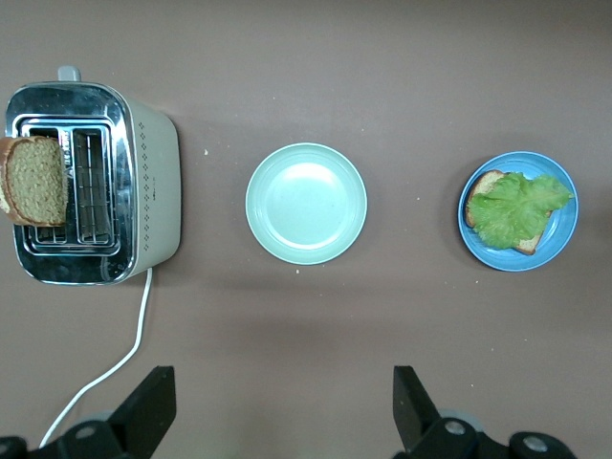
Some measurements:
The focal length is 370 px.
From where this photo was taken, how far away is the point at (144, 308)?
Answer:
64.8 cm.
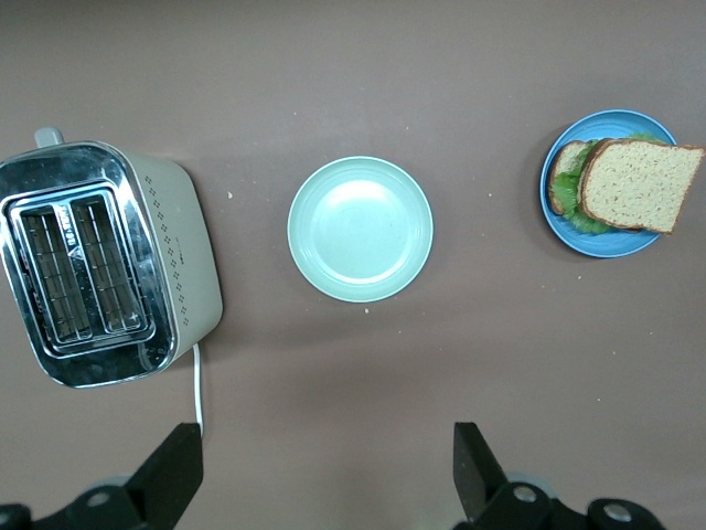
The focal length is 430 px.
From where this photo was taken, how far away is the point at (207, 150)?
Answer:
59.2 cm.
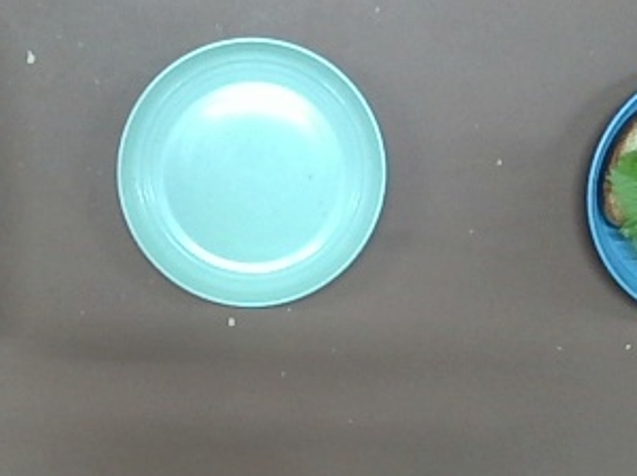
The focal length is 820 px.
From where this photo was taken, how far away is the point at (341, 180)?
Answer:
62.4 cm.
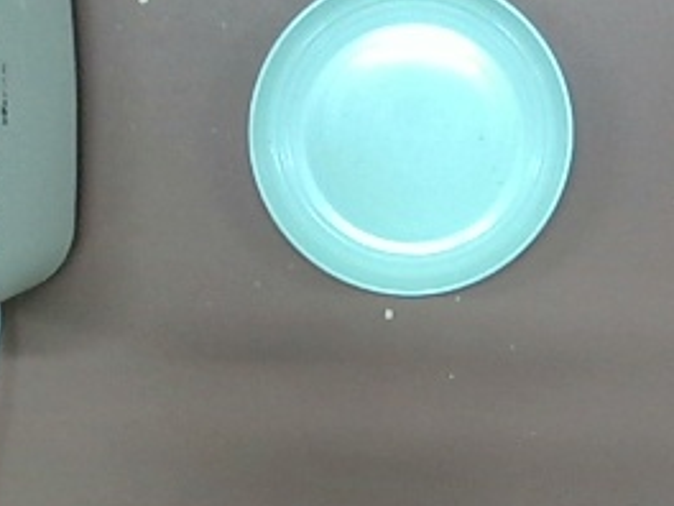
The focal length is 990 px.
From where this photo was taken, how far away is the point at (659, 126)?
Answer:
61.0 cm.
